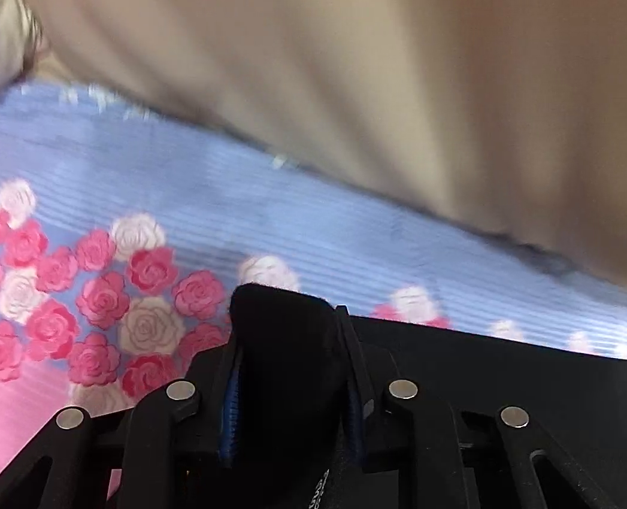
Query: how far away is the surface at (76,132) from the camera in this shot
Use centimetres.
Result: Approximately 22.9 cm
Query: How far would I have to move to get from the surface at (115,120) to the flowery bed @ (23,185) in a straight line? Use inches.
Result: Approximately 3.5 in
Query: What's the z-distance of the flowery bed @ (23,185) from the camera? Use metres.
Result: Approximately 0.197 m
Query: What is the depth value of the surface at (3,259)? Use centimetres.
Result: Approximately 17.0 cm
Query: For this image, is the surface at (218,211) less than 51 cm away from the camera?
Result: Yep
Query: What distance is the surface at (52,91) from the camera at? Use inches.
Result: Approximately 9.3 in
